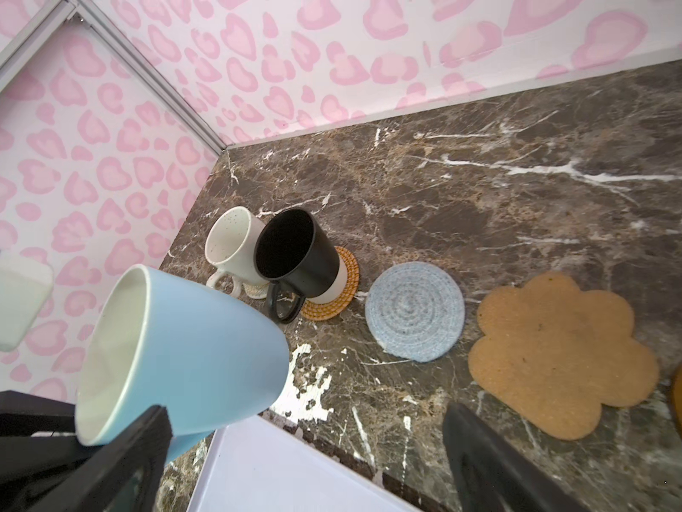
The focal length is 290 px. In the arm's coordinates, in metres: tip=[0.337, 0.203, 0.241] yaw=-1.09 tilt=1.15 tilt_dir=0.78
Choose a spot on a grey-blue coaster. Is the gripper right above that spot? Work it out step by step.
Grey-blue coaster: at (414, 310)
Spot straight below the gripper: (442, 445)
Gap right in the picture ≈ 0.003 m
Gap up in the picture ≈ 0.118 m
Picture right, in the arm's axes = (cos(yaw), sin(yaw)) = (cos(-1.09), sin(-1.09)) = (0.462, -0.887)
Picture up, in the arm's axes = (-sin(yaw), cos(yaw)) = (0.887, 0.462)
Move = gap right × picture right + gap up × picture up = 0.003 × (0.462, -0.887) + 0.118 × (0.887, 0.462) = (0.106, 0.052) m
Goal = tip + move = (0.337, 0.203) + (0.106, 0.052) = (0.443, 0.255) m
Length of the move = √(0.106² + 0.052²) = 0.118 m
Lined up (within 0.02 m)? 0.118 ≥ 0.02, so no
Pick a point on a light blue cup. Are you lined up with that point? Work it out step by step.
Light blue cup: at (198, 350)
Spot straight below the gripper: (442, 445)
Gap right in the picture ≈ -0.064 m
Gap up in the picture ≈ 0.033 m
Picture right, in the arm's axes = (cos(yaw), sin(yaw)) = (cos(-1.09), sin(-1.09)) = (0.462, -0.887)
Picture up, in the arm's axes = (-sin(yaw), cos(yaw)) = (0.887, 0.462)
Move = gap right × picture right + gap up × picture up = -0.064 × (0.462, -0.887) + 0.033 × (0.887, 0.462) = (0.000, 0.072) m
Goal = tip + move = (0.337, 0.203) + (0.000, 0.072) = (0.337, 0.275) m
Length of the move = √(0.000² + 0.072²) = 0.072 m
Lined up (within 0.02 m)? 0.072 ≥ 0.02, so no
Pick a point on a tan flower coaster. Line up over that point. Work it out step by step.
Tan flower coaster: at (561, 354)
Spot straight below the gripper: (442, 445)
Gap right in the picture ≈ 0.108 m
Gap up in the picture ≈ 0.056 m
Picture right, in the arm's axes = (cos(yaw), sin(yaw)) = (cos(-1.09), sin(-1.09)) = (0.462, -0.887)
Picture up, in the arm's axes = (-sin(yaw), cos(yaw)) = (0.887, 0.462)
Move = gap right × picture right + gap up × picture up = 0.108 × (0.462, -0.887) + 0.056 × (0.887, 0.462) = (0.100, -0.070) m
Goal = tip + move = (0.337, 0.203) + (0.100, -0.070) = (0.437, 0.133) m
Length of the move = √(0.100² + (-0.070)²) = 0.122 m
Lined up to begin with (within 0.02 m)? 0.122 ≥ 0.02, so no
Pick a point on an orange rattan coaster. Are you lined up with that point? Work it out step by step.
Orange rattan coaster: at (352, 279)
Spot straight below the gripper: (442, 445)
Gap right in the picture ≈ -0.067 m
Gap up in the picture ≈ 0.177 m
Picture right, in the arm's axes = (cos(yaw), sin(yaw)) = (cos(-1.09), sin(-1.09)) = (0.462, -0.887)
Picture up, in the arm's axes = (-sin(yaw), cos(yaw)) = (0.887, 0.462)
Move = gap right × picture right + gap up × picture up = -0.067 × (0.462, -0.887) + 0.177 × (0.887, 0.462) = (0.126, 0.141) m
Goal = tip + move = (0.337, 0.203) + (0.126, 0.141) = (0.463, 0.344) m
Length of the move = √(0.126² + 0.141²) = 0.189 m
Lined up (within 0.02 m)? 0.189 ≥ 0.02, so no
